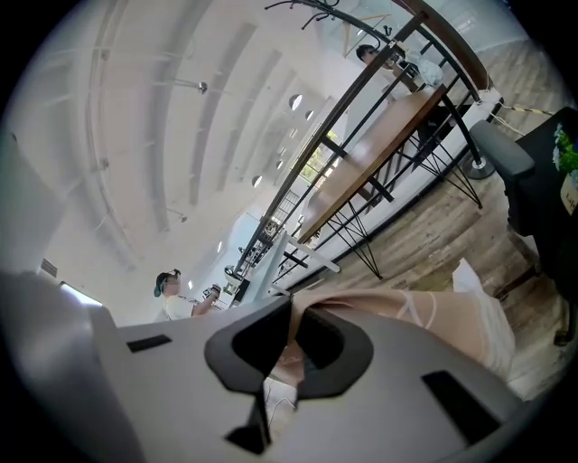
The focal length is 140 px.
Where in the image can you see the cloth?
(424, 312)

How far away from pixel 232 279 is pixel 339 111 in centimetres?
209.3

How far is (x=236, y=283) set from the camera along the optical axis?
1738 mm

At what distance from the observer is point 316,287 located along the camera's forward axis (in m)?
1.53

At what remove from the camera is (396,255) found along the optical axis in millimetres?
874

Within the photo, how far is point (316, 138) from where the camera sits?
80.2 centimetres

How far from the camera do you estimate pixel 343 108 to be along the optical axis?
2.078ft

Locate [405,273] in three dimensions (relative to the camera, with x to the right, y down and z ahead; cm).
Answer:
(74.5, 29.4, 73.2)

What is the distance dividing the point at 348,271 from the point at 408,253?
583 millimetres

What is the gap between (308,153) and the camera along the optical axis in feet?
2.88

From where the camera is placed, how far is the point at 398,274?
776mm

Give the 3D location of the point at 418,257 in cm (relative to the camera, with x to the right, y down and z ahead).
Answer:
(82.2, 18.5, 70.5)

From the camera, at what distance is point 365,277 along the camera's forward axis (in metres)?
1.02
